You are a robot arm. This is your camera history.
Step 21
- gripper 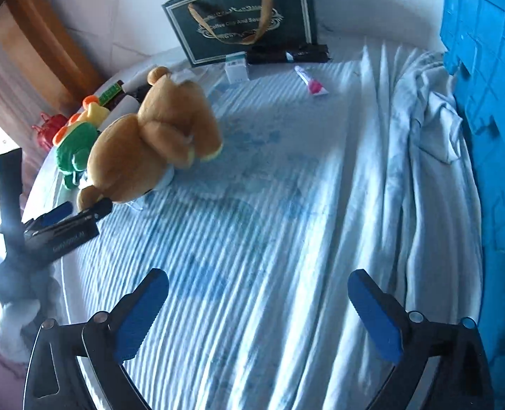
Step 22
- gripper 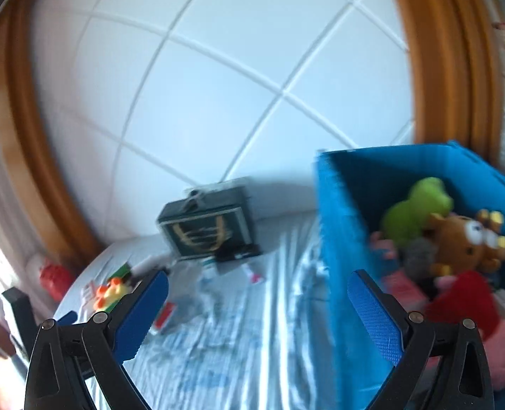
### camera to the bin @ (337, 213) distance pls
~289 mm

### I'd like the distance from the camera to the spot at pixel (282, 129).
~634 mm

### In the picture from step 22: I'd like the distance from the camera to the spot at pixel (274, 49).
~504 mm

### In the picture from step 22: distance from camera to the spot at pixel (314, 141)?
~645 mm

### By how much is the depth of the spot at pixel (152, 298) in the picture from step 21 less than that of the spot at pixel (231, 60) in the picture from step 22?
443 mm

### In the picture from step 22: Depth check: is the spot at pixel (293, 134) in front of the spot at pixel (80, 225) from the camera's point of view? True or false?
true

